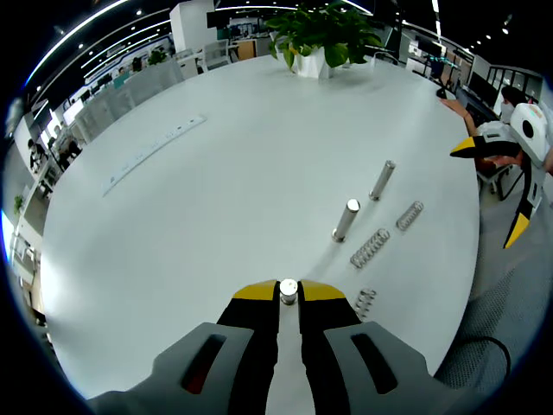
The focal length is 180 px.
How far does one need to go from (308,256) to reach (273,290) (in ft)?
0.296

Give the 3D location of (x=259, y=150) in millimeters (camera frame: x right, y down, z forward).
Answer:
(-38, -82, 279)

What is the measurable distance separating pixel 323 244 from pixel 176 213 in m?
0.187

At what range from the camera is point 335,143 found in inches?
11.20

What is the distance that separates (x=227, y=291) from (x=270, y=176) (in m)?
0.153

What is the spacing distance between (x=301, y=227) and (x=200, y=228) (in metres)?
0.117

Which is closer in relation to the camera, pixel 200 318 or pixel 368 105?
pixel 200 318

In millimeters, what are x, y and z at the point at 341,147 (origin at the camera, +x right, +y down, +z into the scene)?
(94, -89, 278)

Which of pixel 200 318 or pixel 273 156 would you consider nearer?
pixel 200 318

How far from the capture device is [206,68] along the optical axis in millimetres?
2113

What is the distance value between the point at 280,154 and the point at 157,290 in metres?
0.249

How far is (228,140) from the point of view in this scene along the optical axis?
0.987 feet

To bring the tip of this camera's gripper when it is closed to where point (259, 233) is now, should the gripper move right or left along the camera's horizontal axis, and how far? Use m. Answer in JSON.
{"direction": "left", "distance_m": 0.030}

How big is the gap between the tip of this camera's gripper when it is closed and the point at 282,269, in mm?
55

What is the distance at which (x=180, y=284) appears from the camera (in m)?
0.159

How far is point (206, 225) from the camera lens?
20.2 cm

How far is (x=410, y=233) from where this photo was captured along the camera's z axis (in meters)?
0.183

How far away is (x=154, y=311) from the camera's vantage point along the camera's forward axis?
0.447 feet

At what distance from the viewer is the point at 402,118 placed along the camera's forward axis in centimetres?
35.7

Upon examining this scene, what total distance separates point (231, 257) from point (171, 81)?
3.328 ft

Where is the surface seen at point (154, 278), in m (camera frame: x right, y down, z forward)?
(-0.150, 0.089, 0.159)

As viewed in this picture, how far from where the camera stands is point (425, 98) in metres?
0.512

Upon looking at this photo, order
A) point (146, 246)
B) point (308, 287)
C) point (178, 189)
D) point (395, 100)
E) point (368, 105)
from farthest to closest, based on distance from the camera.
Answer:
point (395, 100), point (368, 105), point (178, 189), point (146, 246), point (308, 287)

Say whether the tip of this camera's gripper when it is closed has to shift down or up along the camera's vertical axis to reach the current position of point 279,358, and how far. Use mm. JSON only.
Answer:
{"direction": "down", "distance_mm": 79}

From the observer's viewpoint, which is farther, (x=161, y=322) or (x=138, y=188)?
(x=138, y=188)

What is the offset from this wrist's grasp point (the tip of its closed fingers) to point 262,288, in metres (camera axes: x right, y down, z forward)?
(-0.016, -0.010, -0.021)

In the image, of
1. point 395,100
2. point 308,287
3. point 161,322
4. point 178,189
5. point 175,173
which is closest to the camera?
point 308,287
